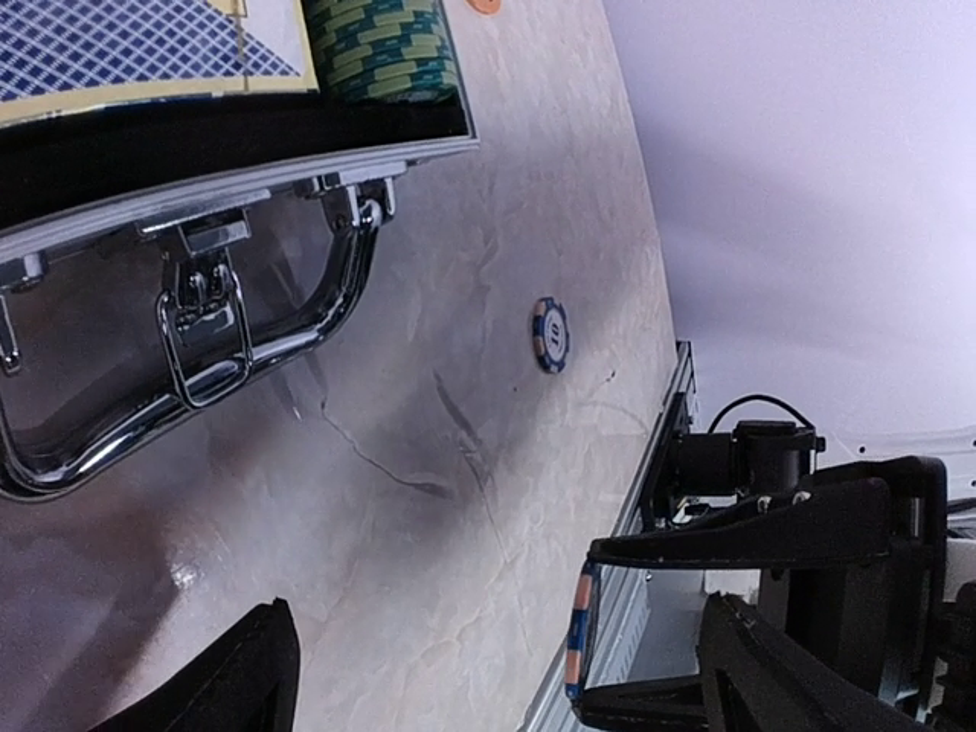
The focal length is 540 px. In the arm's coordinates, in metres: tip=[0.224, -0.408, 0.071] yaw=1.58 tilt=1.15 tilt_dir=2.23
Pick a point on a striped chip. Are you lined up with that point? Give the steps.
Striped chip: at (575, 626)
Where the gripper would land if lowered straight down: (282, 581)
Offset right in the image ≈ 0.034 m
Offset up in the image ≈ -0.009 m
Image right, in the arm's axes = (cos(yaw), sin(yaw)) = (cos(1.58), sin(1.58)) = (-0.009, 1.000)
Image up, in the arm's axes = (-sin(yaw), cos(yaw)) = (-1.000, -0.009)
Move = offset right × image right + offset up × image up = 0.034 × (-0.009, 1.000) + (-0.009) × (-1.000, -0.009) = (0.009, 0.034) m
Goal = tip + move = (0.224, -0.408) + (0.009, 0.034) = (0.233, -0.374) m
Length of the move = √(0.009² + 0.034²) = 0.035 m
Lined up (within 0.02 m)? 0.035 ≥ 0.02, so no
